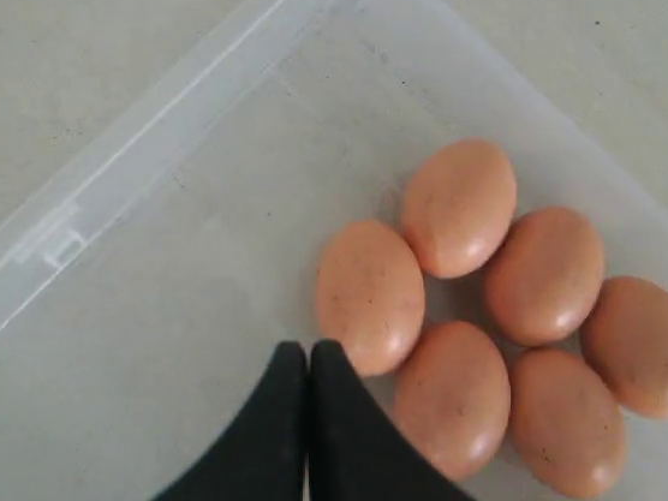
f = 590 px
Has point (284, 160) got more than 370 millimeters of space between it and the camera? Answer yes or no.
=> No
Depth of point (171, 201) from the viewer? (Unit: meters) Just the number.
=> 0.25
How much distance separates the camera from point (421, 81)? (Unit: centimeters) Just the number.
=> 27
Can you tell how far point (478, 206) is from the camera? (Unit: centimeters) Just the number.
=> 22
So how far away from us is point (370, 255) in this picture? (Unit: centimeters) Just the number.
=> 22
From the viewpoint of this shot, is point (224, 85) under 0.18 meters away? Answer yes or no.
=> No
